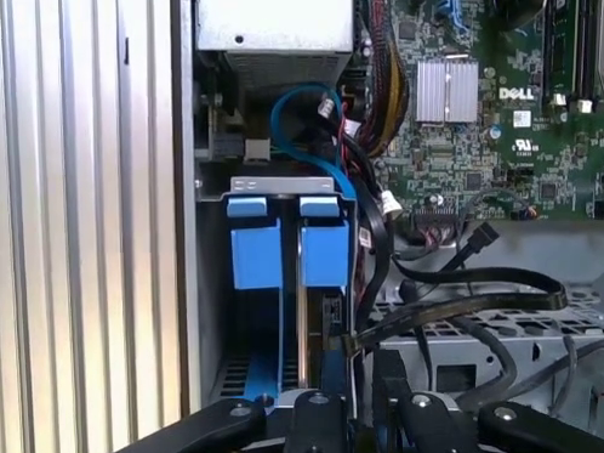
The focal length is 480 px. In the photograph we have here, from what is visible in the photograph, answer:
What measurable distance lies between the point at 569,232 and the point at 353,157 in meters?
0.209

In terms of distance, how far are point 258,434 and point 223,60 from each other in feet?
0.509

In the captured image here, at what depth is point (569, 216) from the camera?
353 mm

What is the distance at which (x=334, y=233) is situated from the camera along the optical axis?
8.19 inches

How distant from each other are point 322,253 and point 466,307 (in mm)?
66

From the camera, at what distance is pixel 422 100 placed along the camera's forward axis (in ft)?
1.085

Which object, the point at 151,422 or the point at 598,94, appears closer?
the point at 598,94

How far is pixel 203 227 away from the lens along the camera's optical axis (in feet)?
0.680

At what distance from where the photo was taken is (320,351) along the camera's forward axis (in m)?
0.219

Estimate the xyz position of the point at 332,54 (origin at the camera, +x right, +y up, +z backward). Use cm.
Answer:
(1.3, 7.0, -19.4)

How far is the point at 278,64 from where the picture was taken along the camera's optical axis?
0.213m

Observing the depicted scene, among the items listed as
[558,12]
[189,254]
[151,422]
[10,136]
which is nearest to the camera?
[189,254]

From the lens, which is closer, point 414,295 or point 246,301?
point 414,295

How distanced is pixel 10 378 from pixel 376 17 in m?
0.363

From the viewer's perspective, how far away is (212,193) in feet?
0.707

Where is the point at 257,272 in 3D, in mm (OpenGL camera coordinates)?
(-19, -20, -208)

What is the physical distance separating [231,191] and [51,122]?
0.715ft

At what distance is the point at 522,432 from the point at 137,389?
1.102 feet

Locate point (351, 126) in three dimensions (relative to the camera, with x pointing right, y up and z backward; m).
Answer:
(0.030, 0.061, -0.295)

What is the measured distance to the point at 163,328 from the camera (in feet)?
1.213

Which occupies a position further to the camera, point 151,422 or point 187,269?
point 151,422

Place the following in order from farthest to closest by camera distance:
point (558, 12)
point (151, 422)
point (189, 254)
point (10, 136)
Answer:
1. point (151, 422)
2. point (10, 136)
3. point (558, 12)
4. point (189, 254)

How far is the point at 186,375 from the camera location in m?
0.200
